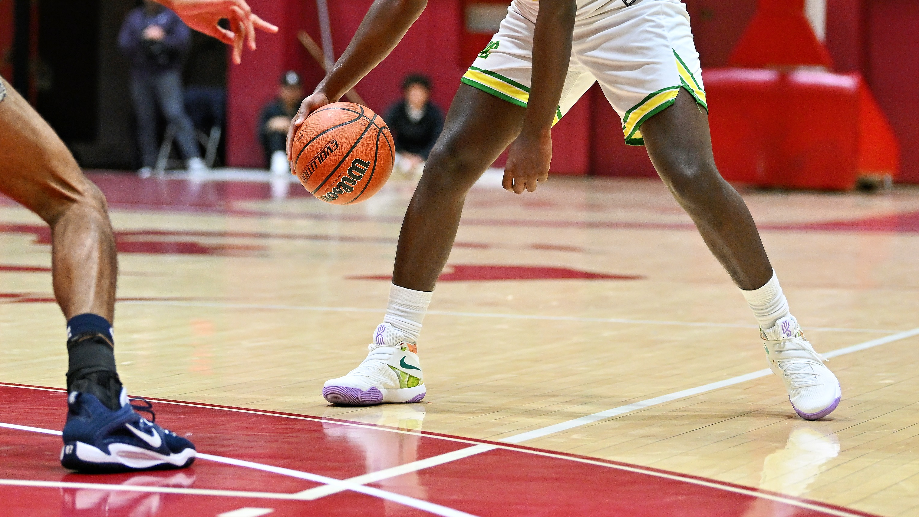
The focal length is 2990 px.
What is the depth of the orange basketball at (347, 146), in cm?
860.2
